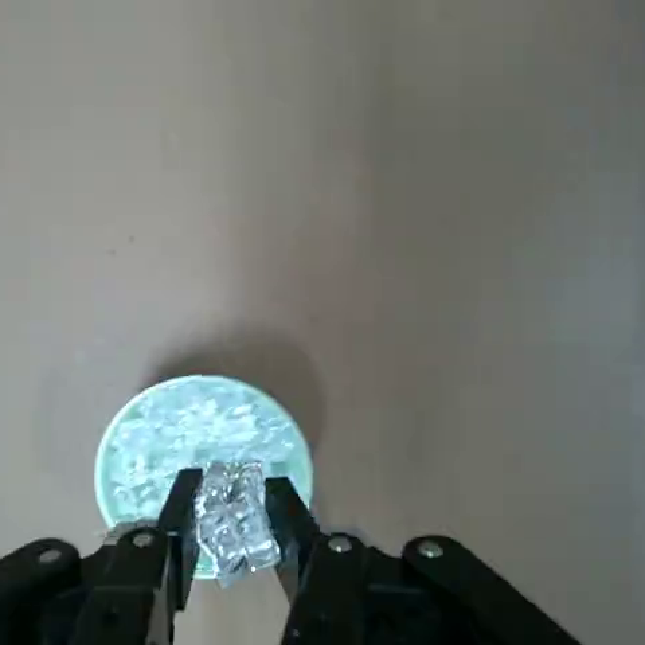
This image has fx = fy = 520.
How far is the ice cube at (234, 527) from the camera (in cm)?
13.2
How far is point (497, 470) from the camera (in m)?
0.38
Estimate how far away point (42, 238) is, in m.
0.36
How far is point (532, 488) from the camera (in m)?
0.39
